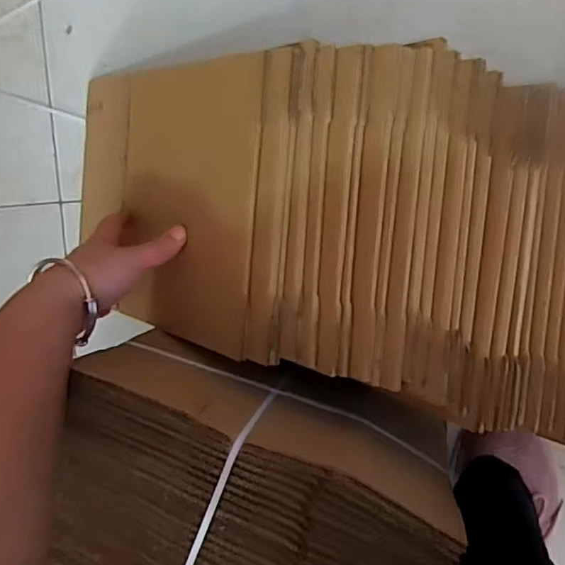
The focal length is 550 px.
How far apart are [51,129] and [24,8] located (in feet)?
0.44

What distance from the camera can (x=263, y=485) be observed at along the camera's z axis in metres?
0.37

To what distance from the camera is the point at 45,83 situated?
63.5 cm

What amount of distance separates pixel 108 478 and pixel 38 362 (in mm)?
108

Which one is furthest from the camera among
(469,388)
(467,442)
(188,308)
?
(467,442)

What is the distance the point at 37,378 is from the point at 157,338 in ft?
0.56

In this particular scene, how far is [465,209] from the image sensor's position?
0.36 meters

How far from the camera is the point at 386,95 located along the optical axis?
14.60 inches

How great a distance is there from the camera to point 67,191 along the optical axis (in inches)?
25.49

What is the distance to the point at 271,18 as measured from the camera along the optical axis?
22.47 inches

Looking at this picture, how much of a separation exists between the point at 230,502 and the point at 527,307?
24.3 cm

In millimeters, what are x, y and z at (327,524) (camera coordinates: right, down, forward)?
(33, 159, 364)

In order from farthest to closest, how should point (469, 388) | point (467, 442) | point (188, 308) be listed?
point (467, 442), point (188, 308), point (469, 388)

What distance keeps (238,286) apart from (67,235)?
30.1cm

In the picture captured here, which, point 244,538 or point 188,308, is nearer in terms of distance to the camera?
point 244,538

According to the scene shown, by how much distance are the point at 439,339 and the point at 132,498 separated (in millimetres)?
240

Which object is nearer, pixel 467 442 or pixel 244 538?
pixel 244 538

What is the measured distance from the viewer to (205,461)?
14.91 inches

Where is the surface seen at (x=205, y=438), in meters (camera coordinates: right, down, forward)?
(-0.048, 0.104, 0.378)

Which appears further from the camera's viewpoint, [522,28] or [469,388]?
[522,28]

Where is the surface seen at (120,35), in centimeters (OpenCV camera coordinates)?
(-17.2, -27.1, 61.2)

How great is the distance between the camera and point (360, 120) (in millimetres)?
382

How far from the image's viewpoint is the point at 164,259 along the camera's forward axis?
472mm
